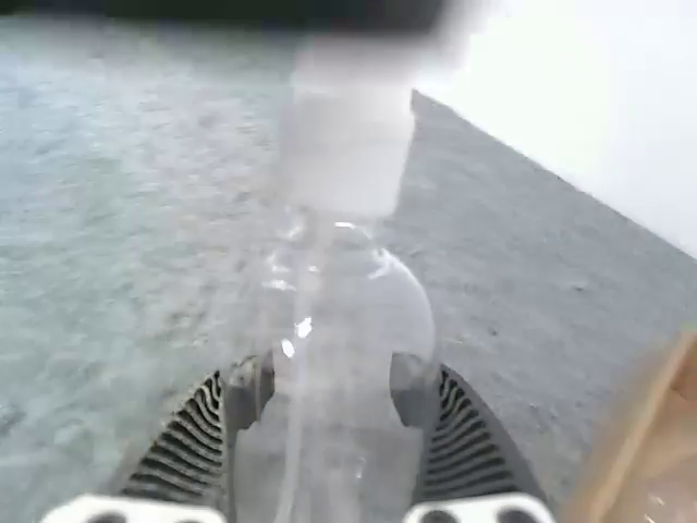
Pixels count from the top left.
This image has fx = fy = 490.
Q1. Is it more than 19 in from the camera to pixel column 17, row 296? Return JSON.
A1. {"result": false}

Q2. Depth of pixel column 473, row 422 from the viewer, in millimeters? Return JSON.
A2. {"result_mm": 99}

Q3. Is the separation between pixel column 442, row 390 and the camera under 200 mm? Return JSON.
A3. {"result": true}

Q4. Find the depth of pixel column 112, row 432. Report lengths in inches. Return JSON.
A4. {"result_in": 9.8}

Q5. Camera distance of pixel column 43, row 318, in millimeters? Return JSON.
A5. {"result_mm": 281}

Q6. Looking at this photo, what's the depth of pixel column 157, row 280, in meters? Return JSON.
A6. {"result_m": 0.305}

